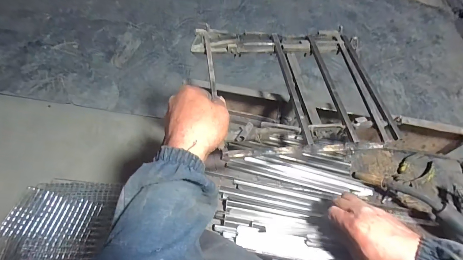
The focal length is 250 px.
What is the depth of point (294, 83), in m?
0.425
